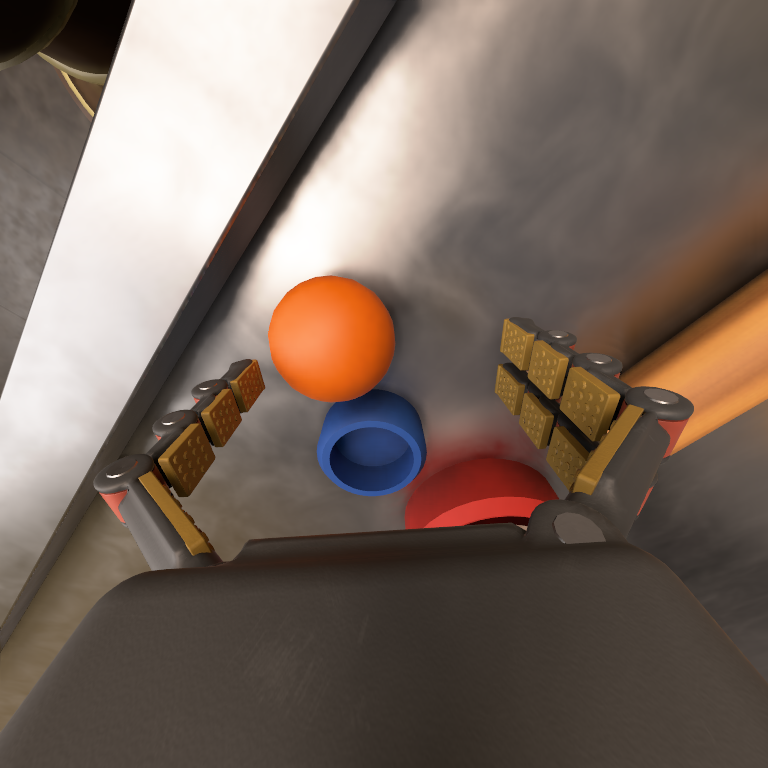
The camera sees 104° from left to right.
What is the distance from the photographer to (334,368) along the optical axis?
0.141m

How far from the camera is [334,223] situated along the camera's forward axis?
17.3 cm

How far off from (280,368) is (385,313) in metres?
0.061

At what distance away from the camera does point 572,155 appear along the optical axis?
0.522 feet

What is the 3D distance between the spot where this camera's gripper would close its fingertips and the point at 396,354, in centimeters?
4.6

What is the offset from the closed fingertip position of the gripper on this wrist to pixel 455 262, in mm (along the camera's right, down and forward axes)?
(46, -63, 15)

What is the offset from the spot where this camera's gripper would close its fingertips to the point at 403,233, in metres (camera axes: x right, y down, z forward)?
(0.014, -0.077, 0.007)

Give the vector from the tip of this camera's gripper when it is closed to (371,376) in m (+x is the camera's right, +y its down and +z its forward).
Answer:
(-0.004, 0.007, -0.015)

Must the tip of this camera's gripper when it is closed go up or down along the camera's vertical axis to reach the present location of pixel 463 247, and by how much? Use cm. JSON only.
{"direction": "up", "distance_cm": 7.1}

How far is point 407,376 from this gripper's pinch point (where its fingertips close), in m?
0.055

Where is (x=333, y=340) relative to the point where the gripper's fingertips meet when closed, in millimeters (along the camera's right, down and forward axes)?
(-21, -9, -32)

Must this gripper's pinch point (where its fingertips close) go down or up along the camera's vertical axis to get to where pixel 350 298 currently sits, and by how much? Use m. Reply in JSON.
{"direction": "up", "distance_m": 0.030}

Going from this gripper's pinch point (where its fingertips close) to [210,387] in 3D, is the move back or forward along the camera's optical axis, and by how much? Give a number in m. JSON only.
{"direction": "back", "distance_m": 0.033}

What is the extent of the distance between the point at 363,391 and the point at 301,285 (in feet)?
0.203

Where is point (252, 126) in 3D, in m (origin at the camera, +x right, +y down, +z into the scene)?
(-0.053, -0.104, 0.121)

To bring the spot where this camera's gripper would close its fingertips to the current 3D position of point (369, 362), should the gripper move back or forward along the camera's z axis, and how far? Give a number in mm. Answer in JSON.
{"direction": "back", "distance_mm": 22}

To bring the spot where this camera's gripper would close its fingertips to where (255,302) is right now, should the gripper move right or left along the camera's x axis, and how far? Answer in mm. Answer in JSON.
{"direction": "left", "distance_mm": 80}

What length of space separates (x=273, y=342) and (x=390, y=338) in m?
0.059

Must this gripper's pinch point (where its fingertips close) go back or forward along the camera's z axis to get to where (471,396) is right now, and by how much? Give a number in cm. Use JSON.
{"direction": "forward", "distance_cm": 6.0}

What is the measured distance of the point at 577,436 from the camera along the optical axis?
0.367 feet
